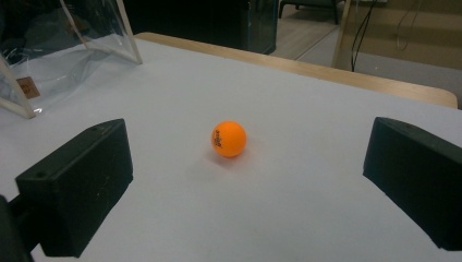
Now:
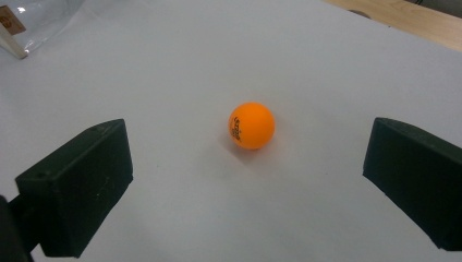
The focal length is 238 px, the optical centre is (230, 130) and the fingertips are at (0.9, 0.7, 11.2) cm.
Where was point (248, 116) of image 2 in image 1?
[226, 127]
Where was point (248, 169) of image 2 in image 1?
[230, 172]
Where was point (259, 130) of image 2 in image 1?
[236, 137]
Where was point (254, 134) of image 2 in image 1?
[232, 140]
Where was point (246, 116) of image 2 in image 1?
[224, 127]
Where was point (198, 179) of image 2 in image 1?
[189, 182]
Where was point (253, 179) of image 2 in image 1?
[235, 178]
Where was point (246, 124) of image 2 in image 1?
[225, 133]
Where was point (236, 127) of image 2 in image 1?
[218, 136]
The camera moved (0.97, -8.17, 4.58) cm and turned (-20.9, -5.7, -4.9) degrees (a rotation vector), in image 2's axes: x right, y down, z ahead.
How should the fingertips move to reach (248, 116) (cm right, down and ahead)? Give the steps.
Same point in image 1: (226, 127)
Lens distortion: small
Without the rotation = (226, 127) rotated by (20.9, 5.7, 4.9) degrees = (255, 36)
Disparity in y = 36 - 116 = -80 px
Pixels from centre = 36 - 130 = -94 px
Depth = (focal length * move down - pixels from centre * move ahead) / disparity = (238 * (-8.17) - (-94) * 4.58) / (-80) = (-1944.46 - (-430.52)) / (-80) = -1513.94 / (-80) = 18.9 cm
Right of the camera = (x - centre x) * depth / focal length = (248 - 230) * 18.9 / 238 = 1.4 cm
Down from the camera = (y - centre y) * depth / focal length = (116 - 130) * 18.9 / 238 = -1.1 cm
Offset = (right, down, depth) - fingertips = (1.4, -1.1, 18.9) - (0.9, 0.7, 11.2) = (0.5, -1.8, 7.7) cm
Between the fingers? no
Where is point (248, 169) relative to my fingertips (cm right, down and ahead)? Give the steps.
Same point in image 1: (230, 172)
Lens distortion: small
Without the rotation = (230, 172) rotated by (20.9, 5.7, 4.9) degrees = (254, 85)
Disparity in y = 85 - 169 = -84 px
Pixels from centre = 85 - 130 = -45 px
Depth = (focal length * move down - pixels from centre * move ahead) / disparity = (238 * (-8.17) - (-45) * 4.58) / (-84) = (-1944.46 - (-206.1)) / (-84) = -1738.36 / (-84) = 20.7 cm
Right of the camera = (x - centre x) * depth / focal length = (248 - 230) * 20.7 / 238 = 1.6 cm
Down from the camera = (y - centre y) * depth / focal length = (169 - 130) * 20.7 / 238 = 3.4 cm
Offset = (right, down, depth) - fingertips = (1.6, 3.4, 20.7) - (0.9, 0.7, 11.2) = (0.7, 2.7, 9.5) cm
Between the fingers? no
